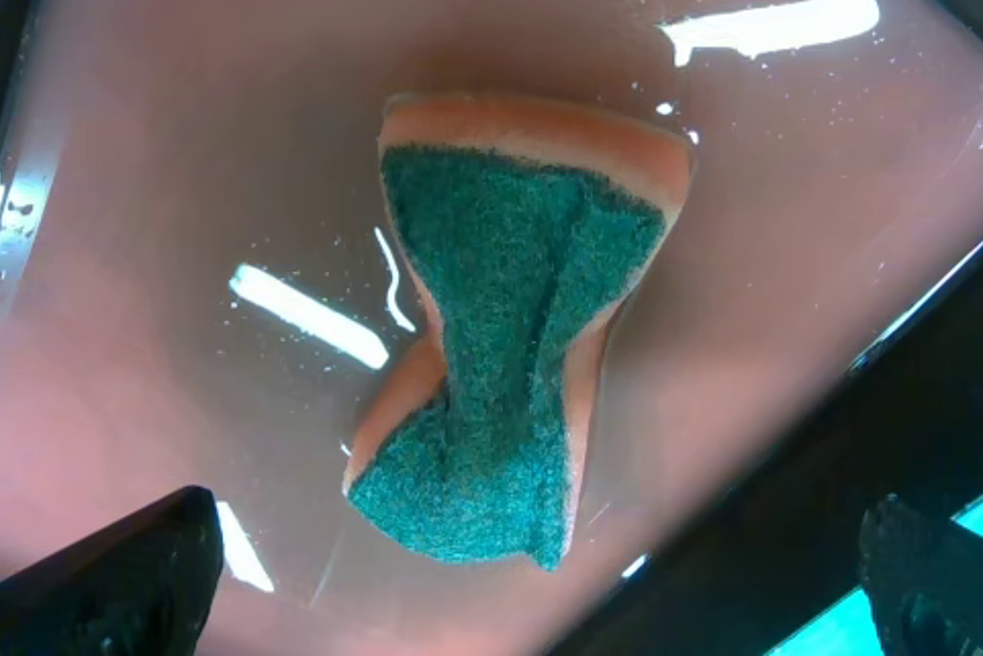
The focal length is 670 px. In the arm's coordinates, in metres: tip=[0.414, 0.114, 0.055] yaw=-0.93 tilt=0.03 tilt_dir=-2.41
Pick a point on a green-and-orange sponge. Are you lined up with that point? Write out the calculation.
Green-and-orange sponge: pixel (503, 332)
Going straight down, the gripper lands at: (539, 405)
Error right in the picture: about -0.006 m
Error up in the picture: about 0.016 m
Picture right, in the arm's axes = (cos(yaw), sin(yaw)) = (cos(-0.93), sin(-0.93)) = (0.598, -0.802)
Picture up, in the arm's axes = (-sin(yaw), cos(yaw)) = (0.802, 0.598)
Move = error right * picture right + error up * picture up = -0.006 * (0.598, -0.802) + 0.016 * (0.802, 0.598) = (0.009, 0.014) m
Target = tip + move = (0.414, 0.114) + (0.009, 0.014) = (0.423, 0.128) m
Length of the move = sqrt(0.009^2 + 0.014^2) = 0.017 m
Lined up (within 0.02 m)? 0.017 < 0.02, so yes
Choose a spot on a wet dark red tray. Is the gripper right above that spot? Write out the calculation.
Wet dark red tray: pixel (156, 227)
Going straight down, the gripper lands at: (539, 405)
Error right in the picture: about -0.078 m
Error up in the picture: about 0.022 m
Picture right, in the arm's axes = (cos(yaw), sin(yaw)) = (cos(-0.93), sin(-0.93)) = (0.598, -0.802)
Picture up, in the arm's axes = (-sin(yaw), cos(yaw)) = (0.802, 0.598)
Move = error right * picture right + error up * picture up = -0.078 * (0.598, -0.802) + 0.022 * (0.802, 0.598) = (-0.029, 0.076) m
Target = tip + move = (0.414, 0.114) + (-0.029, 0.076) = (0.385, 0.190) m
Length of the move = sqrt((-0.029)^2 + 0.076^2) = 0.081 m
Lined up (within 0.02 m)? 0.081 >= 0.02, so no
